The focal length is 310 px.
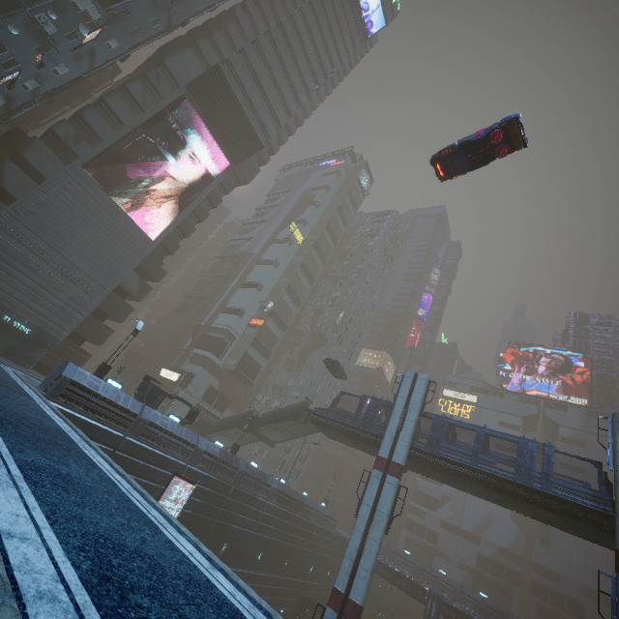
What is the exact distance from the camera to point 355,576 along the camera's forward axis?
2086 centimetres

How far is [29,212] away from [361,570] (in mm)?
35960

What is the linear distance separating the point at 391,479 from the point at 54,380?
77.7ft

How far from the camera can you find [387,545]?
180 ft

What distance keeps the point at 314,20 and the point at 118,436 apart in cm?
5725

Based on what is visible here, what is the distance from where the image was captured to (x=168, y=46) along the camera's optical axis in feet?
113

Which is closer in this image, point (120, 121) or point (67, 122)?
point (67, 122)

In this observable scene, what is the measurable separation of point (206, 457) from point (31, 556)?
25.1 m

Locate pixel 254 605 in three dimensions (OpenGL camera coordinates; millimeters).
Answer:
(-1014, -5500, -5742)

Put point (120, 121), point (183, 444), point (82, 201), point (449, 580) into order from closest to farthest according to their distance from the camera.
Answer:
point (183, 444) < point (82, 201) < point (120, 121) < point (449, 580)

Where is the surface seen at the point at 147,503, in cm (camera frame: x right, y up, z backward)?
(-431, -515, -823)

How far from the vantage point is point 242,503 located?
2917cm

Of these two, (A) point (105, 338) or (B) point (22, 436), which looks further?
(A) point (105, 338)

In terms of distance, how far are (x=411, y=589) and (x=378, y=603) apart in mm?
25494

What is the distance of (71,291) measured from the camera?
26656 millimetres

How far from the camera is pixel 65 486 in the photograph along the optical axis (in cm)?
617

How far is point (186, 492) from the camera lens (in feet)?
79.9

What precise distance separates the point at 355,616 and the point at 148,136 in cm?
6067

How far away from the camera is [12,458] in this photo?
6074 millimetres

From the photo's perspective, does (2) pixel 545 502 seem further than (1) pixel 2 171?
No

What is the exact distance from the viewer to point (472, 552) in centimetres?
6800

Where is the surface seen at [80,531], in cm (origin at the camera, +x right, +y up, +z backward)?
(-356, -345, -481)

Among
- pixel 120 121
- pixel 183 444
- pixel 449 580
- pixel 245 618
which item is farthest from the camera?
pixel 449 580
